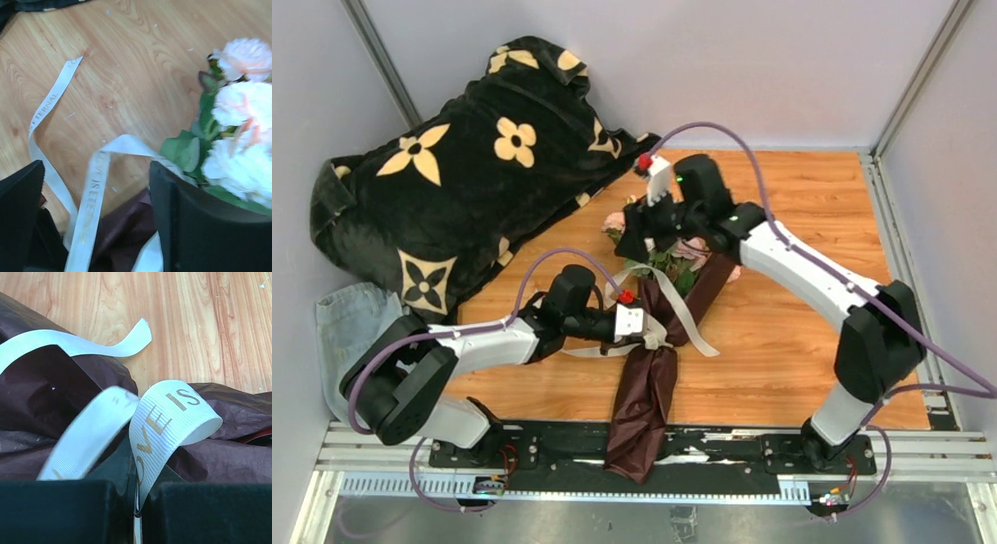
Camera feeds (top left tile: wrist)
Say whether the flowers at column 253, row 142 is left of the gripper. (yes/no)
no
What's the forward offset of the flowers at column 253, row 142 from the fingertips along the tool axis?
Looks like 46 millimeters.
